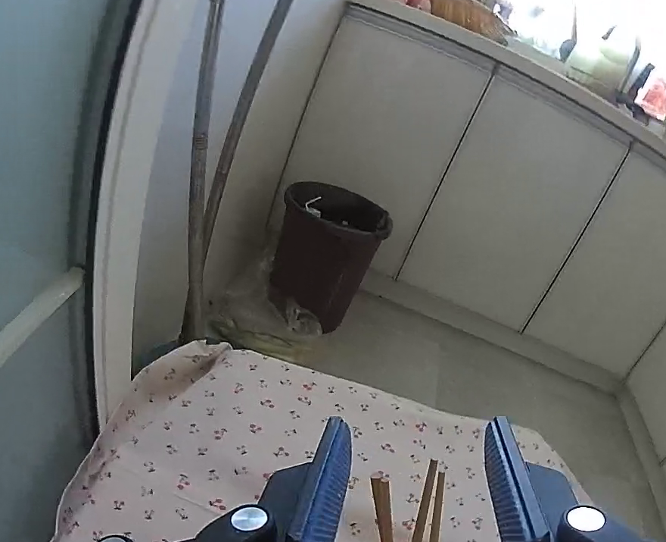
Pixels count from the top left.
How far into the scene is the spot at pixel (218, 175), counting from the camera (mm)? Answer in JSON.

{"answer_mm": 624}

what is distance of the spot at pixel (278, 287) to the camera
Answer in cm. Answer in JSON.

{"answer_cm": 108.1}

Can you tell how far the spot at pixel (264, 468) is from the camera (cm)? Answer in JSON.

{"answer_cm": 44.9}

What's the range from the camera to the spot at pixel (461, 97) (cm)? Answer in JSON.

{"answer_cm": 105.4}

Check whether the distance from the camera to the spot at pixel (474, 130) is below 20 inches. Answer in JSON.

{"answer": false}

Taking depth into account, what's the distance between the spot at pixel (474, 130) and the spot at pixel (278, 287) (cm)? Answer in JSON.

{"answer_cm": 60.3}

